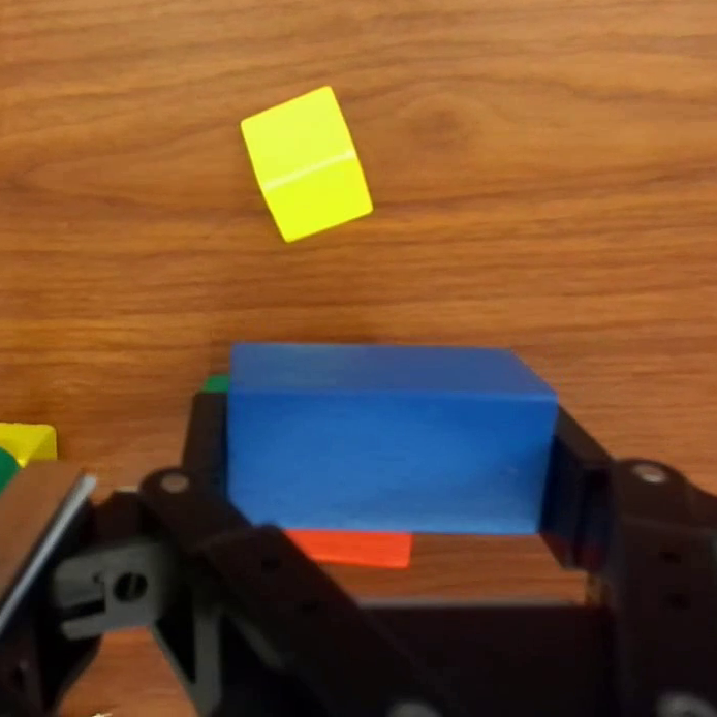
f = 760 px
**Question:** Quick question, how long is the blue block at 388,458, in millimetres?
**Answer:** 62 millimetres.

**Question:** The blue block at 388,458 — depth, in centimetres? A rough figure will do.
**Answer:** 14 centimetres.

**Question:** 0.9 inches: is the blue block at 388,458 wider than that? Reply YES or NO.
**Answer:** YES.

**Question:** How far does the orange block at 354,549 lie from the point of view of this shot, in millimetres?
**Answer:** 224 millimetres.

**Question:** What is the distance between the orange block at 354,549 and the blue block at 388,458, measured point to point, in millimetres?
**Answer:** 88 millimetres.

